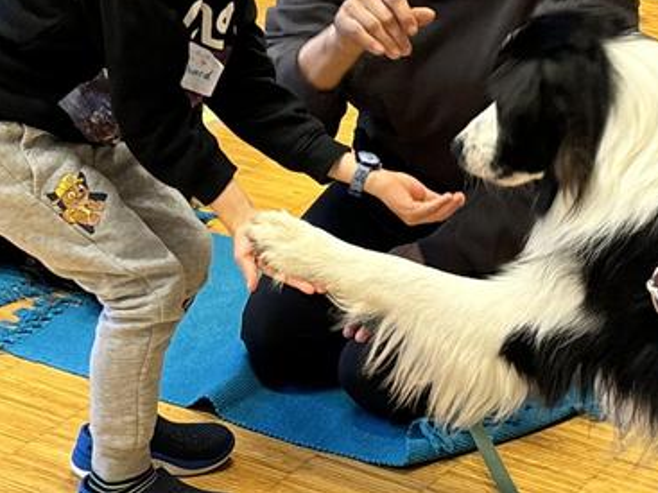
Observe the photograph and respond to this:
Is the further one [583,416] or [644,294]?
[583,416]

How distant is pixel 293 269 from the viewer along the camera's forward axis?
2367mm

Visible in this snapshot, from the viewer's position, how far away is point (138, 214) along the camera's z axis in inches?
102

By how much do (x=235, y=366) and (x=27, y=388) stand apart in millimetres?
292

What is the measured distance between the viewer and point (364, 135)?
2.85 m

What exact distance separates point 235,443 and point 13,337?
1.48 ft

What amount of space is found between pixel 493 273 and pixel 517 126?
18.2 inches

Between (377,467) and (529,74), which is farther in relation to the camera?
(377,467)

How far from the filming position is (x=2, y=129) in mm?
2466

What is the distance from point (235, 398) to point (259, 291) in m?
0.16

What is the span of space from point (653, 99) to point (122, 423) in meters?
0.78

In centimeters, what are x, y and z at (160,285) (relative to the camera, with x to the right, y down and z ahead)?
(-20, 5, 250)

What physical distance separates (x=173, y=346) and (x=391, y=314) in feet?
2.36

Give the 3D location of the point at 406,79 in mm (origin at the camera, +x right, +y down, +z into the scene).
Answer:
(103, -223, 2745)

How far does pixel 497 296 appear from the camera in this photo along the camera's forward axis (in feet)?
7.53

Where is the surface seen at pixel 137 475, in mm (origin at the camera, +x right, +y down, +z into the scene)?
(-234, 279, 2540)

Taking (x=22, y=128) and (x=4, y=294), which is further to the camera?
(x=4, y=294)

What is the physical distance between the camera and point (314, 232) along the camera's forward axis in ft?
7.83

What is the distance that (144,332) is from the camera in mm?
2485

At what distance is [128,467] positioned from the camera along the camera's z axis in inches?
99.6

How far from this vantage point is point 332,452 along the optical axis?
108 inches
